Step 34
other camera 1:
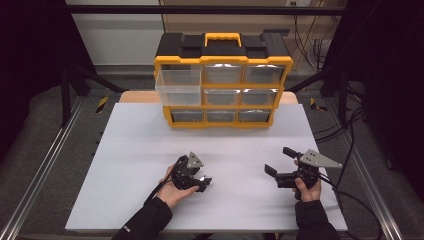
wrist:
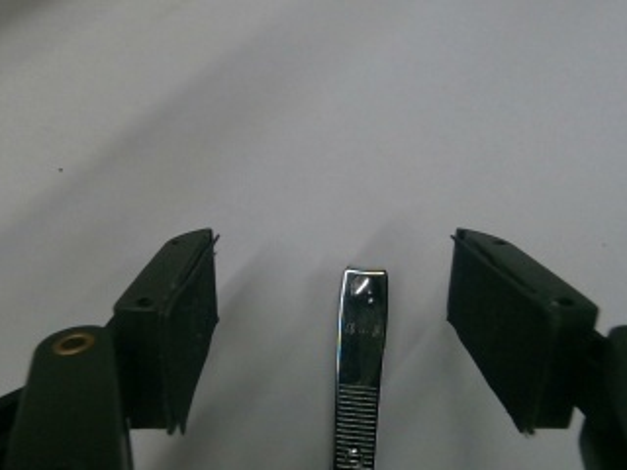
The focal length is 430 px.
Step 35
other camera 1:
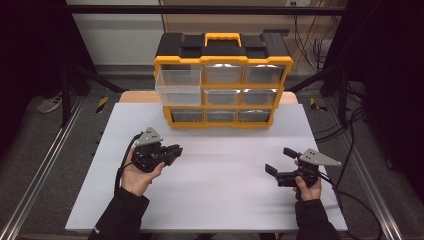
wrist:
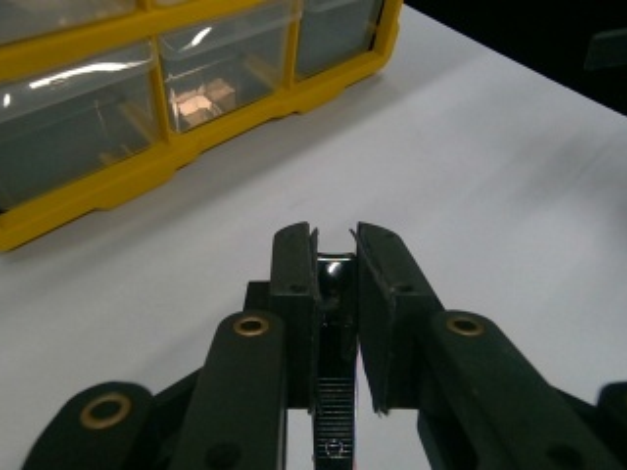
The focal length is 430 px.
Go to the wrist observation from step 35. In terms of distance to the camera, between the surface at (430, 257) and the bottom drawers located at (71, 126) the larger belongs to the surface at (430, 257).
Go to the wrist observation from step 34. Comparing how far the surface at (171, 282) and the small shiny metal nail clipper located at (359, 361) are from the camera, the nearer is the surface at (171, 282).
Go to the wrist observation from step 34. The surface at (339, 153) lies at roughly 0.137 m from the camera.
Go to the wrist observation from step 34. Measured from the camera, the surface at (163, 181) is 0.129 m away.
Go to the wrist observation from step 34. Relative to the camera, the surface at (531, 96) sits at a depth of 0.152 m.
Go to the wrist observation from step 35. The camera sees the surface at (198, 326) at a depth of 0.246 m.
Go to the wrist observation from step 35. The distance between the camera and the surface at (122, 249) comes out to 0.271 m.
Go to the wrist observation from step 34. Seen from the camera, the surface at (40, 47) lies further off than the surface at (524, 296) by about 0.077 m.
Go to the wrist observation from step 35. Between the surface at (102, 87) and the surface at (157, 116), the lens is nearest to the surface at (102, 87).
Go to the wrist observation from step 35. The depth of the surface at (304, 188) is 0.330 m.
